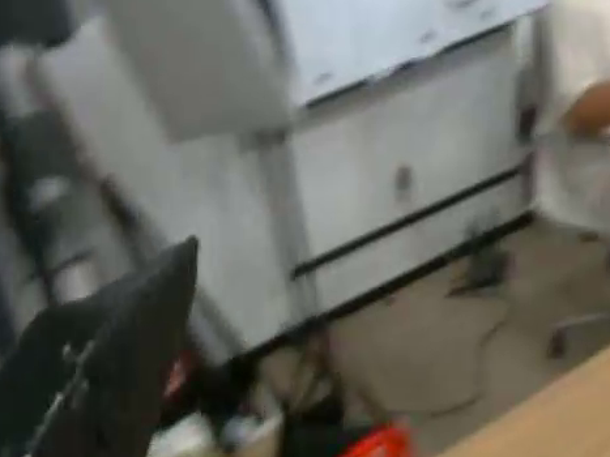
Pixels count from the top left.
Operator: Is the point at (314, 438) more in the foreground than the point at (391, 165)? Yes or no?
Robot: Yes
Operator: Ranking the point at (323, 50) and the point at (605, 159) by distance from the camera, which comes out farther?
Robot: The point at (323, 50)
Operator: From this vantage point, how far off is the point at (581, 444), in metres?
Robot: ~0.61 metres
